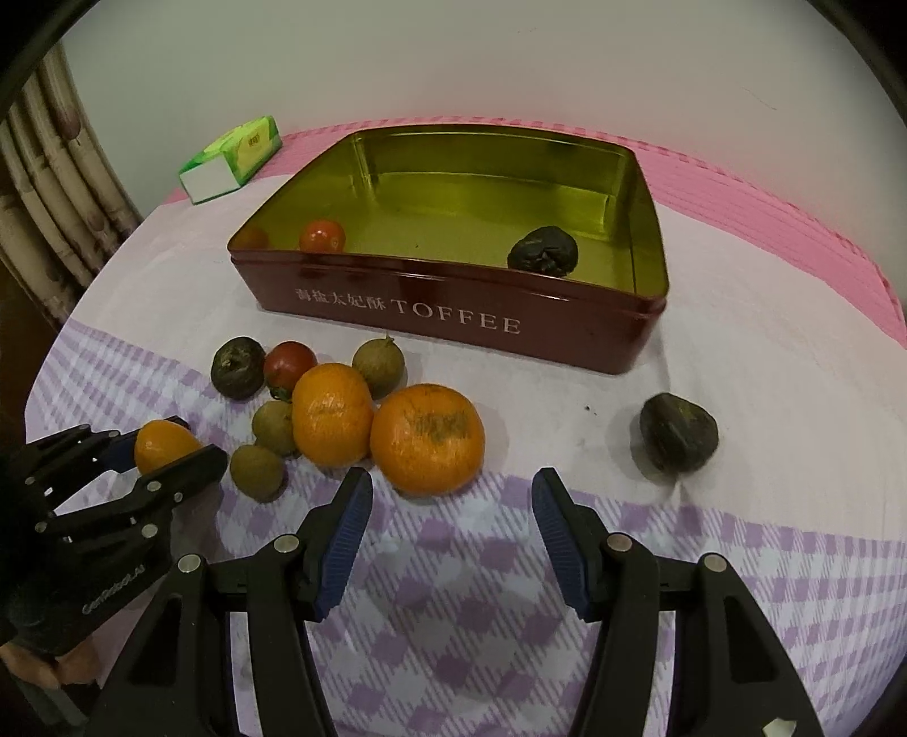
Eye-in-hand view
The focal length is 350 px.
### Quick one: is the larger orange mandarin at (x=426, y=428) under 9 cm wide?
Yep.

### Which is nearer in depth, the small red tomato at (x=322, y=236) or the dark wrinkled fruit at (x=678, y=431)?
The dark wrinkled fruit.

